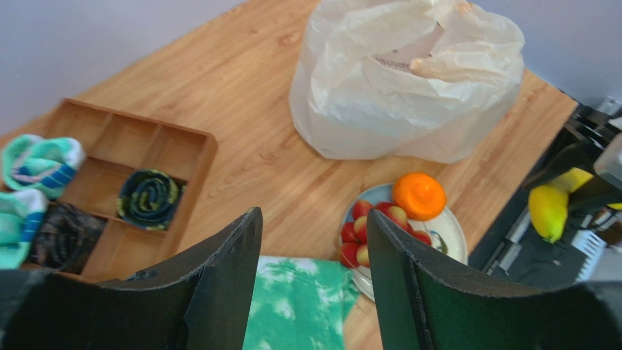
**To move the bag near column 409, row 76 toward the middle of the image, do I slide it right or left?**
Left

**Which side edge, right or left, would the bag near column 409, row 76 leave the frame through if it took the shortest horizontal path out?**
Right

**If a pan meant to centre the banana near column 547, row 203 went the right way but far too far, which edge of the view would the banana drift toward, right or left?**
Left

